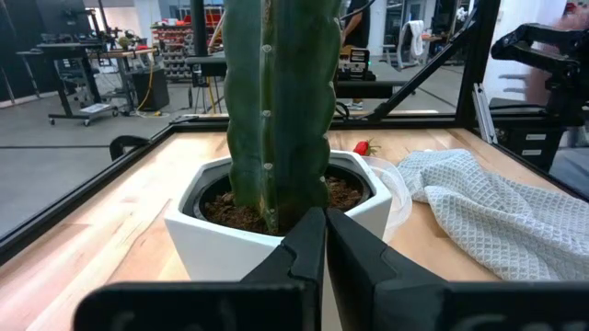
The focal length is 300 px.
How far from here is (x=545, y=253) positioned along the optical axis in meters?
0.298

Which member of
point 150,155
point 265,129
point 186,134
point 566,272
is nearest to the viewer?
point 265,129

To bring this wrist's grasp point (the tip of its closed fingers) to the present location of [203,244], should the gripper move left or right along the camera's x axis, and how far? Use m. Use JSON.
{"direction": "left", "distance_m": 0.061}

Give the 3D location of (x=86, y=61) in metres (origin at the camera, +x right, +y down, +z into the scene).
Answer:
(-2.446, -1.243, 3.416)

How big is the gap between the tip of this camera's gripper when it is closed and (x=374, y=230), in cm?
7.7

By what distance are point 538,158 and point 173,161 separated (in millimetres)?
881

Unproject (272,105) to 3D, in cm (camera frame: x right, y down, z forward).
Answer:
(-1.3, -3.3, 15.5)

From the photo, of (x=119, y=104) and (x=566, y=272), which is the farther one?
(x=119, y=104)

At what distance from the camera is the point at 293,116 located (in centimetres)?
16.0

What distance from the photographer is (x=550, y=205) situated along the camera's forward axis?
0.394 metres

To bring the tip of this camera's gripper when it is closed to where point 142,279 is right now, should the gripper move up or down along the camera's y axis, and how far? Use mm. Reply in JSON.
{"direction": "down", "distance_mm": 99}

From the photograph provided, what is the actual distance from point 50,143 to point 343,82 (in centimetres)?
339.0

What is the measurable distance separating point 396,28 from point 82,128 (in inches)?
176.12

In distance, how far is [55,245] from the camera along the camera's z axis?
36.4cm

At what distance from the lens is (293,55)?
0.148m

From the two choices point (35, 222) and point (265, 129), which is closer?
point (265, 129)

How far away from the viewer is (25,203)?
2.017m

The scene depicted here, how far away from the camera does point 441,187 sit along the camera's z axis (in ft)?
1.401

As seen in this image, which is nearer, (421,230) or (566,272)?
(566,272)

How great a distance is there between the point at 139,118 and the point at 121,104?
400mm

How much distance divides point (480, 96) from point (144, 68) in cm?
422.7

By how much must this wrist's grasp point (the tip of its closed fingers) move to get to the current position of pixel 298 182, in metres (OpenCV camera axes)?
(-0.009, -0.011, 0.066)

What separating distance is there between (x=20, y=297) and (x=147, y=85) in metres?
3.979

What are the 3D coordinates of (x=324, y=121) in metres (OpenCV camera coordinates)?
(0.015, -0.026, 0.166)

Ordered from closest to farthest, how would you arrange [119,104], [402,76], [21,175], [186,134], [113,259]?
[113,259]
[186,134]
[402,76]
[21,175]
[119,104]

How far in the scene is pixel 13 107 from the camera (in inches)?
170.48

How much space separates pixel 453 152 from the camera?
0.462 metres
